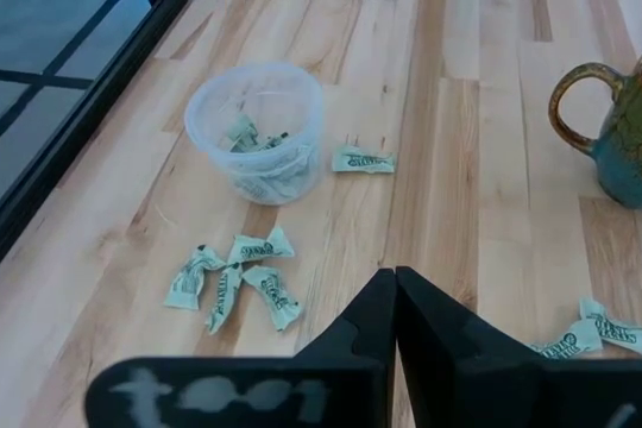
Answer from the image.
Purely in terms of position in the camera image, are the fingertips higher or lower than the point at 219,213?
lower
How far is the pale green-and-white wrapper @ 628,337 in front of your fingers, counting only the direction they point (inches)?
5.0 in
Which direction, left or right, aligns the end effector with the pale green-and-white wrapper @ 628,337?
right
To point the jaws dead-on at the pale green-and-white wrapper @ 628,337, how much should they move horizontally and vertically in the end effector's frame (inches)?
right: 6.9 in; down: 4.5 in
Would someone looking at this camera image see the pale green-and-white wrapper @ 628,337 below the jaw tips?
yes
